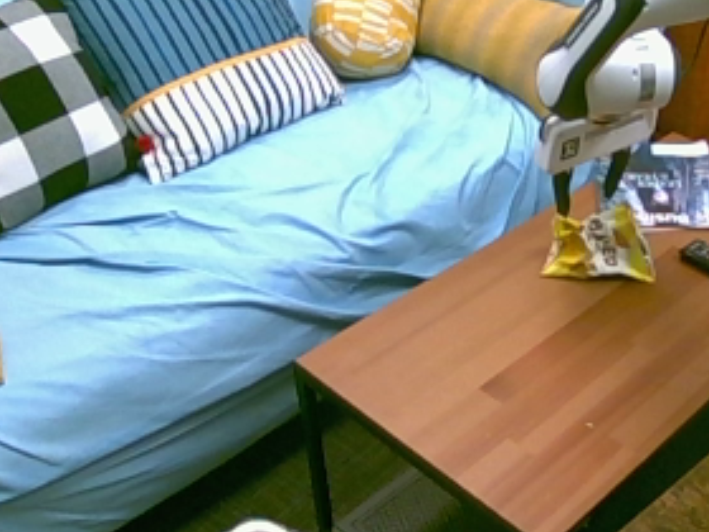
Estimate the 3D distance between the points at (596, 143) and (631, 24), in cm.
33.7
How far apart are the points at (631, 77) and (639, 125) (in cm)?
23.0
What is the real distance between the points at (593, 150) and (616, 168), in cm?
8.3
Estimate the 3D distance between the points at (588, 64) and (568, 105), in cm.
7.0
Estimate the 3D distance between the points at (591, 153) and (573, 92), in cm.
22.9
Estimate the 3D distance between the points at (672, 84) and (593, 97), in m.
0.11
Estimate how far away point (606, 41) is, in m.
1.10
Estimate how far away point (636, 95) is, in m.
1.22
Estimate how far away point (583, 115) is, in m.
1.21
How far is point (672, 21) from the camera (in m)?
1.07
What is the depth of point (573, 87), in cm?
117.8
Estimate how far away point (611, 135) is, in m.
1.41
